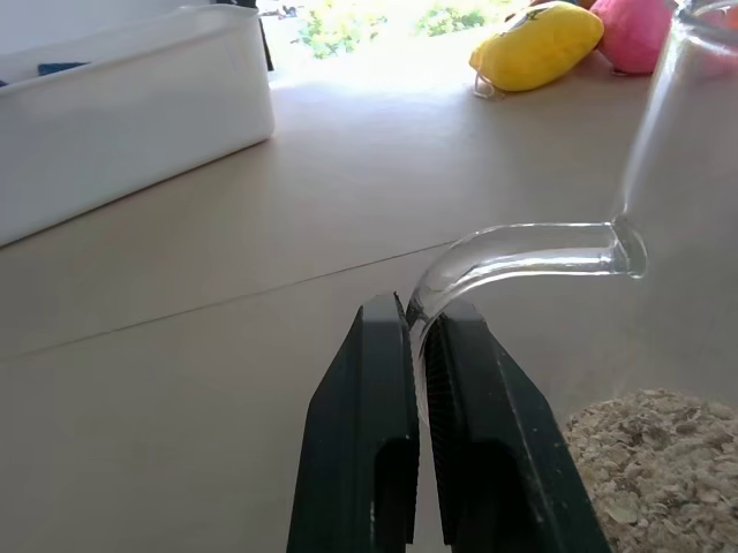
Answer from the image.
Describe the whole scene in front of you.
My dark gripper jaws are closed around the curved handle of a clear container, with pale flakes visible at the lower right. Behind it is a light-coloured surface with a white bin on the left and yellow and pink objects, which look like toy fruit, at the upper right. Bright light and greenery show at the top.
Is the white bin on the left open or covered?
Open at the top
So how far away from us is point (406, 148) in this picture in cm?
around 33.2 cm
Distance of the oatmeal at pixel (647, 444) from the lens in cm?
around 11.6 cm
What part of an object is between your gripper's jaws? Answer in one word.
Handle
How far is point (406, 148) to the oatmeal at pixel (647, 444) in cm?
around 26.1 cm
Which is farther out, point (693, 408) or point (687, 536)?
point (693, 408)
